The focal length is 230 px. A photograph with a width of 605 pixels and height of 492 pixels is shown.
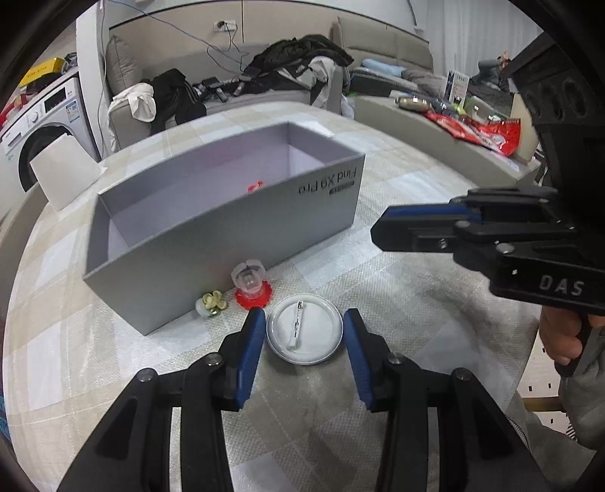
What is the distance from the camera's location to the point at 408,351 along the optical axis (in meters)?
0.121

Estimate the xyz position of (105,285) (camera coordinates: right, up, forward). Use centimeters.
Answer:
(-9.8, -1.4, 8.5)

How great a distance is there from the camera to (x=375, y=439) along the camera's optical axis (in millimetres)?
88

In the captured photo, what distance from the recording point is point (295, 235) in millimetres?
154

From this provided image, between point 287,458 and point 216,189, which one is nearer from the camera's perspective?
point 287,458

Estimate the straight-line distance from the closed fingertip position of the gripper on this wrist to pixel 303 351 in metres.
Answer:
0.020

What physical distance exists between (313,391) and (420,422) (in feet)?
0.234

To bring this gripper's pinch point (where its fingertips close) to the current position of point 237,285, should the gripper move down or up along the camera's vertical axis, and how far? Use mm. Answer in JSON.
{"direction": "up", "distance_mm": 19}

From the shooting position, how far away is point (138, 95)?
2.129 ft

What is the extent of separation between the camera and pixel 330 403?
0.103 metres

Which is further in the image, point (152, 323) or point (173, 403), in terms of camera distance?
point (152, 323)

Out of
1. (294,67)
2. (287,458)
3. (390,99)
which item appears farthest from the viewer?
(294,67)

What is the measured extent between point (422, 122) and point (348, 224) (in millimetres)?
281

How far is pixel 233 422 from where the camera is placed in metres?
0.094

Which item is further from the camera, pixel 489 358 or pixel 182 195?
pixel 182 195

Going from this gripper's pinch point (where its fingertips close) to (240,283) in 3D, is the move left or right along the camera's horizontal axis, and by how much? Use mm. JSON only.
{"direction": "left", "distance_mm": 36}

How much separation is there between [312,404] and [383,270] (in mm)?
102

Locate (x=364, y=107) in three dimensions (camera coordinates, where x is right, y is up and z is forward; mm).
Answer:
(127, 310, 393)

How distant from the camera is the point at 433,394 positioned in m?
0.061

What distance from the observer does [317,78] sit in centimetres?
106.7

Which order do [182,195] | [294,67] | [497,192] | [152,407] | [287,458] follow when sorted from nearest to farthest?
[152,407], [287,458], [497,192], [182,195], [294,67]

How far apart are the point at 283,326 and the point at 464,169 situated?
34.0cm

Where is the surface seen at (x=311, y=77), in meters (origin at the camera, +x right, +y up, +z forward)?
(0.055, 1.066, 1.067)

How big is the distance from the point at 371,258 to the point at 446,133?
0.279m

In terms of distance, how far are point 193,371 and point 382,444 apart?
0.322ft

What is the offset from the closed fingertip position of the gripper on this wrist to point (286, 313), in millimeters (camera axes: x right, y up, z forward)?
(-9, 3, 1)

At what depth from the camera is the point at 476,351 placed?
0.115m
